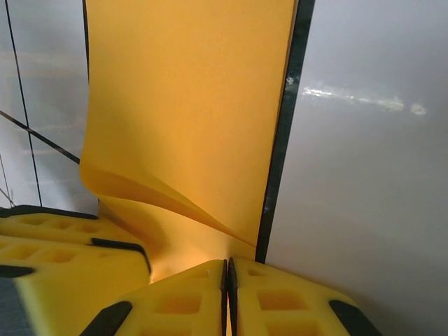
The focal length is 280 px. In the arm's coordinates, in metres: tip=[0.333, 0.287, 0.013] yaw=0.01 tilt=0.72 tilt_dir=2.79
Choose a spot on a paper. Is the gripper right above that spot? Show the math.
Paper: pixel (189, 105)
Going straight down, the gripper lands at: (233, 270)
Gap right in the picture ≈ -0.014 m
Gap up in the picture ≈ 0.055 m
Picture right, in the arm's axes = (cos(yaw), sin(yaw)) = (cos(0.01), sin(0.01)) = (1.000, 0.010)
Picture up, in the arm's axes = (-sin(yaw), cos(yaw)) = (-0.010, 1.000)
Move = gap right × picture right + gap up × picture up = -0.014 × (1.000, 0.010) + 0.055 × (-0.010, 1.000) = (-0.015, 0.055) m
Goal = tip + move = (0.333, 0.287) + (-0.015, 0.055) = (0.318, 0.342) m
Length of the move = √((-0.015)² + 0.055²) = 0.057 m
Lined up (within 0.02 m)? 0.057 ≥ 0.02, so no
